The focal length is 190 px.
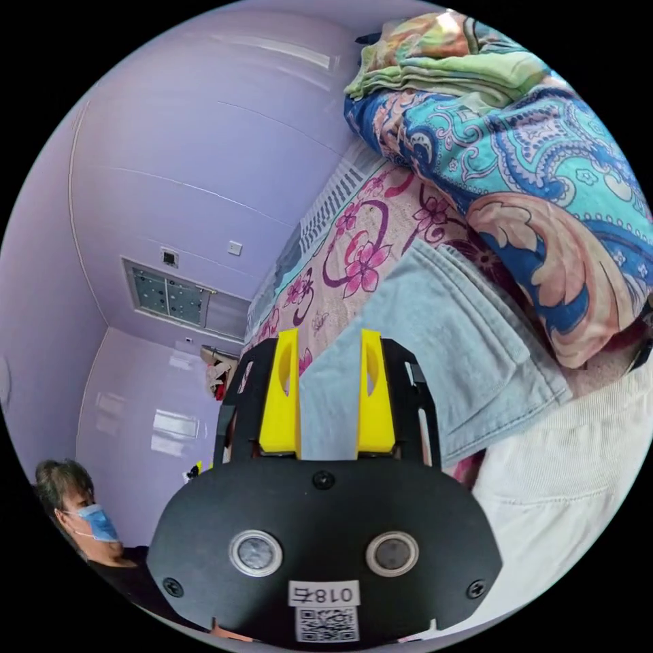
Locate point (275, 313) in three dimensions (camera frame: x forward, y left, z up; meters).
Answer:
(0.769, 0.218, 0.089)

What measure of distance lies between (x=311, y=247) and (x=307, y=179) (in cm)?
49.2

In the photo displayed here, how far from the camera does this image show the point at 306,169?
0.756m

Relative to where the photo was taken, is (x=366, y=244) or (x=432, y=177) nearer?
(x=432, y=177)

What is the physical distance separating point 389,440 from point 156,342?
327.4 centimetres

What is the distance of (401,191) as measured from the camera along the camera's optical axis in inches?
11.47

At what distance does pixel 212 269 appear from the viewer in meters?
1.260

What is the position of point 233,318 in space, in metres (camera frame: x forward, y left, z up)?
(1.797, 0.952, 0.164)

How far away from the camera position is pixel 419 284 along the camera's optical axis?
229 millimetres

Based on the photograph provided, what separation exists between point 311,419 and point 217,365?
7.683 feet

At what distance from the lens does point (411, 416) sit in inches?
2.70

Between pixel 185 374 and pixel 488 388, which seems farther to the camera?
pixel 185 374

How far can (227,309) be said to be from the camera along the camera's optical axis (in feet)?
5.505

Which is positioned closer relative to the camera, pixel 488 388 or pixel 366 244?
pixel 488 388

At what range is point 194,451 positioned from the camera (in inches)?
72.80

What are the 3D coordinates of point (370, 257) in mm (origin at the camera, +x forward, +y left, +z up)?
(334, -78, 143)

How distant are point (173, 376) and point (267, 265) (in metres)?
2.207

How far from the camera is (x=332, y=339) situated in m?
0.370

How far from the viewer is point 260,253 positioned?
3.878 feet

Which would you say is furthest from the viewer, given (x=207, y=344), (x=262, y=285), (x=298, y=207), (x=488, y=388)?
(x=207, y=344)

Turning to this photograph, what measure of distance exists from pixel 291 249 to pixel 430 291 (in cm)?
87.3

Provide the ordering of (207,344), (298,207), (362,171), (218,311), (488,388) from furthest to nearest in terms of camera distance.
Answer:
(207,344) > (218,311) > (298,207) > (362,171) > (488,388)

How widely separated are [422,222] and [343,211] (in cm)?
32.8
